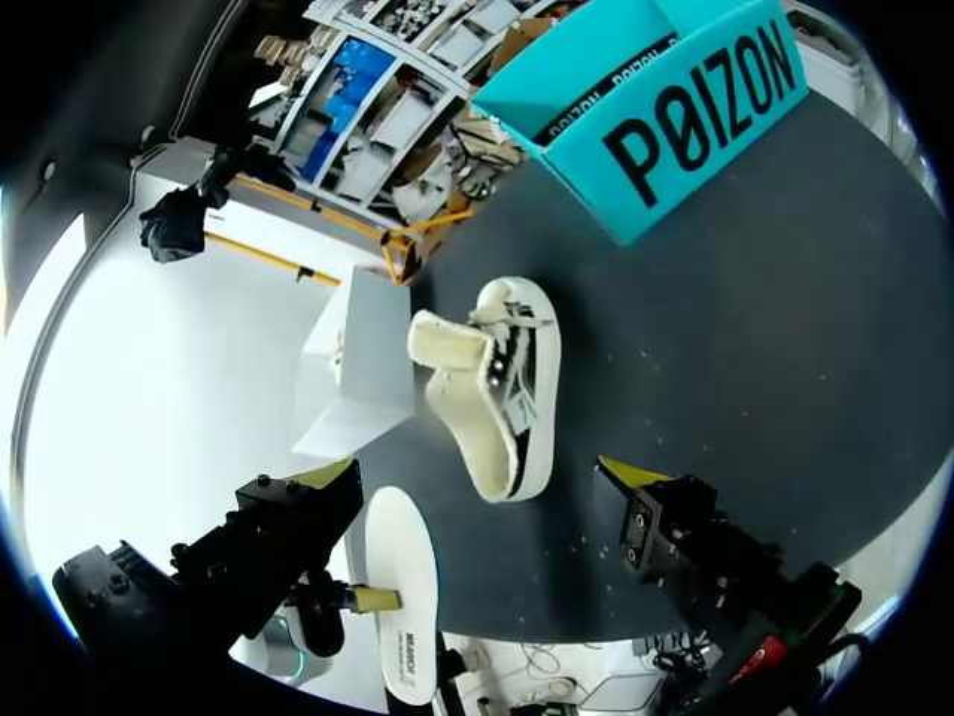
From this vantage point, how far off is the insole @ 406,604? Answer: 8.5 inches
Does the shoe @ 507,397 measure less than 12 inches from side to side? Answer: yes
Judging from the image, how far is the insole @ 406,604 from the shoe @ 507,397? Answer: 8.8 inches
